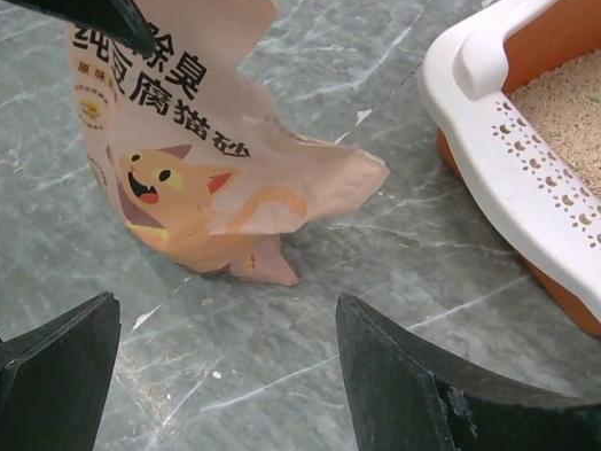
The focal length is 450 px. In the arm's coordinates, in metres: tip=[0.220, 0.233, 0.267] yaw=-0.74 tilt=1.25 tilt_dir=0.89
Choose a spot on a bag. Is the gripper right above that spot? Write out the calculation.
Bag: at (200, 170)
Spot straight below the gripper: (286, 378)
Error right in the picture ≈ -0.049 m
Error up in the picture ≈ 0.132 m
Picture right, in the arm's axes = (cos(yaw), sin(yaw)) = (cos(-0.74), sin(-0.74)) = (0.738, -0.674)
Picture up, in the arm's axes = (-sin(yaw), cos(yaw)) = (0.674, 0.738)
Move = error right × picture right + error up × picture up = -0.049 × (0.738, -0.674) + 0.132 × (0.674, 0.738) = (0.053, 0.130) m
Target = tip + move = (0.220, 0.233) + (0.053, 0.130) = (0.273, 0.363) m
Distance to move = √(0.053² + 0.130²) = 0.140 m
Lined up (within 0.02 m)? 0.140 ≥ 0.02, so no
